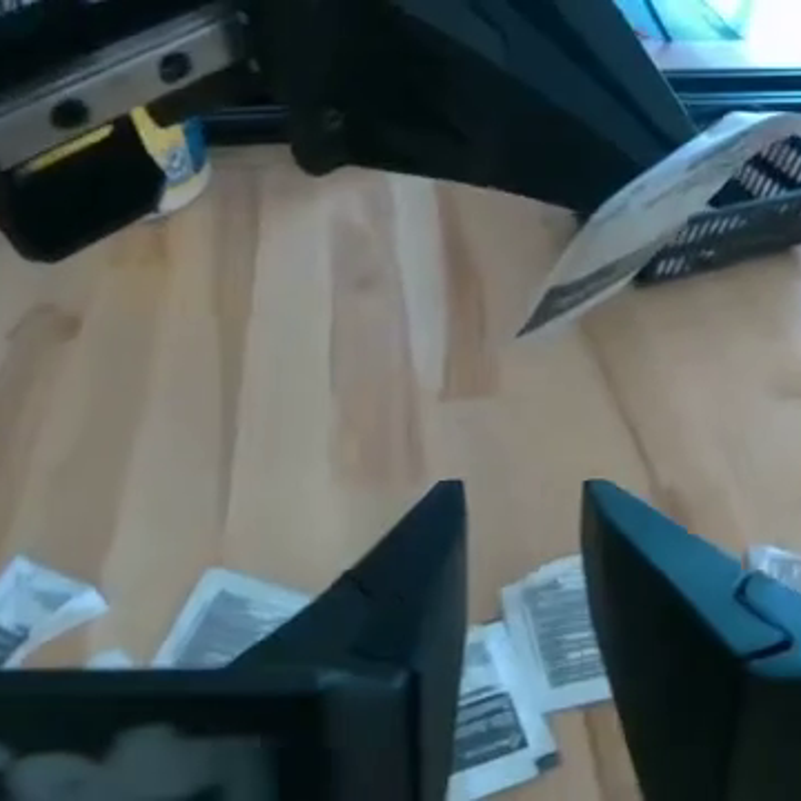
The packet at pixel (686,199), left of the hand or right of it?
right
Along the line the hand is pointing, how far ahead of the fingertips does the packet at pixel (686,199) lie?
0.019 meters
